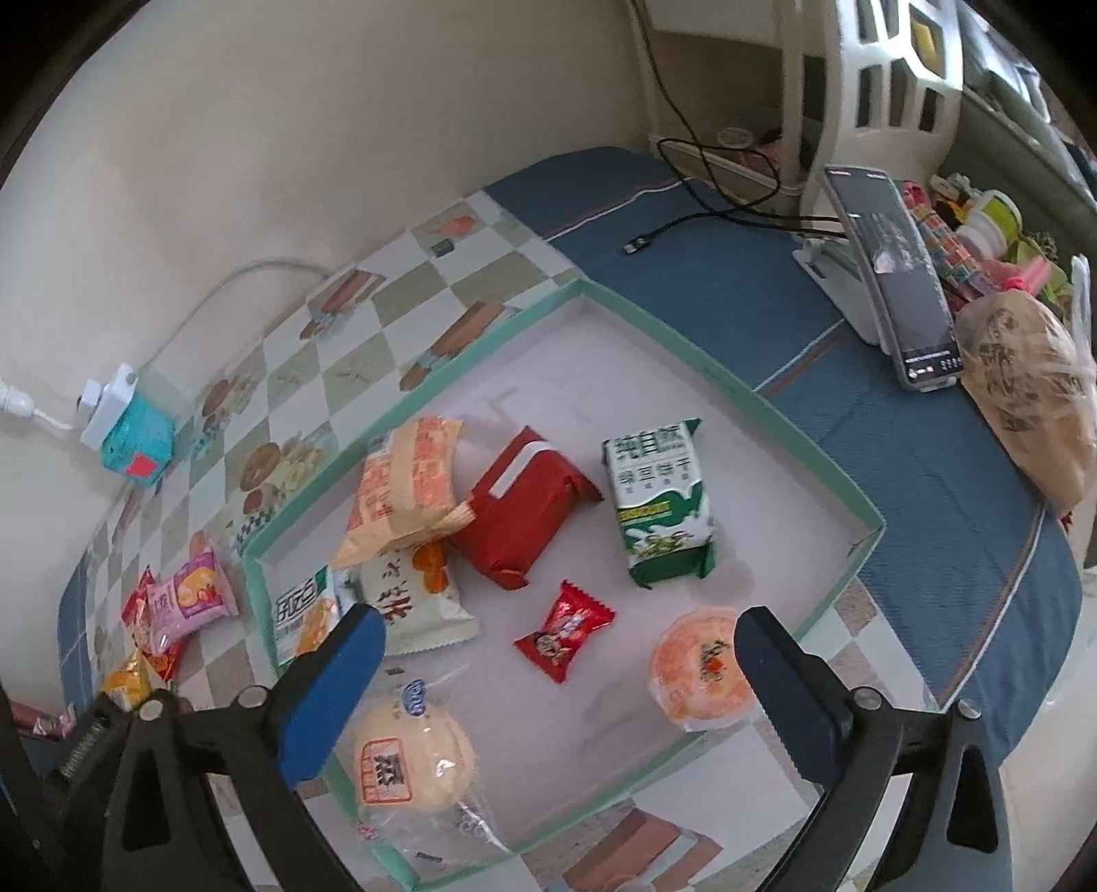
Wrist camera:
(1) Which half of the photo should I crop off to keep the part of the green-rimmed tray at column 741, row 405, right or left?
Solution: left
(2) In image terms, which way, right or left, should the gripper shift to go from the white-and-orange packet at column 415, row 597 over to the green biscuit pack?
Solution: right
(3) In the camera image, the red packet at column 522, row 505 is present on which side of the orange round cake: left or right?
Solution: left
